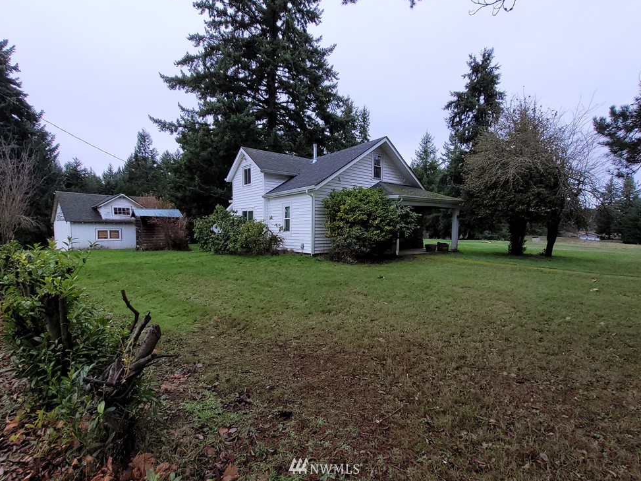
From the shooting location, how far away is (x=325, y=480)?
76.6 inches

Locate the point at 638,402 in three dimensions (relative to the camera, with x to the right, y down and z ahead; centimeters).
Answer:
(298, 152, 271)

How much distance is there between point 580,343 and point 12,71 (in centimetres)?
3927

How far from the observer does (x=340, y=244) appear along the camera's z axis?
11529 mm

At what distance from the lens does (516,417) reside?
2513mm

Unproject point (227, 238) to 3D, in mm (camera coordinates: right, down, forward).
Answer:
(-4595, -121, 14572)

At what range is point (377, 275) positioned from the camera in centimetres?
872

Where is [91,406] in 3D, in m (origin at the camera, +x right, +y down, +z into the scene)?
(-1.56, 1.14, 2.04)

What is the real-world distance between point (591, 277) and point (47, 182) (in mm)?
36822

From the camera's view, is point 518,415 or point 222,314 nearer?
point 518,415

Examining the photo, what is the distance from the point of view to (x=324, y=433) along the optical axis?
235 cm

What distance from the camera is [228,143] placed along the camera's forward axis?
2241 cm

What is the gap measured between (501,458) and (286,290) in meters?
5.36

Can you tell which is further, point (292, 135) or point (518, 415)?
point (292, 135)

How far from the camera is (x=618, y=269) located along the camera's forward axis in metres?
10.3

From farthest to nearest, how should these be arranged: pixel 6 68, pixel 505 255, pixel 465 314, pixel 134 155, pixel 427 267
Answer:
1. pixel 134 155
2. pixel 6 68
3. pixel 505 255
4. pixel 427 267
5. pixel 465 314

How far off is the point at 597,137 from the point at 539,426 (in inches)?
307

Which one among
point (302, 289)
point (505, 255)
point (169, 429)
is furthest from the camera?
point (505, 255)

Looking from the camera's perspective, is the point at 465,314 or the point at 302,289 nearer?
the point at 465,314

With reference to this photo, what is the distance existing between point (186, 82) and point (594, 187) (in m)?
26.9

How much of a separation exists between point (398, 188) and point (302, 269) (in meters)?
7.22

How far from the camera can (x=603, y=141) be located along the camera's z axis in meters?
6.39

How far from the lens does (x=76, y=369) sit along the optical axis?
93.6 inches
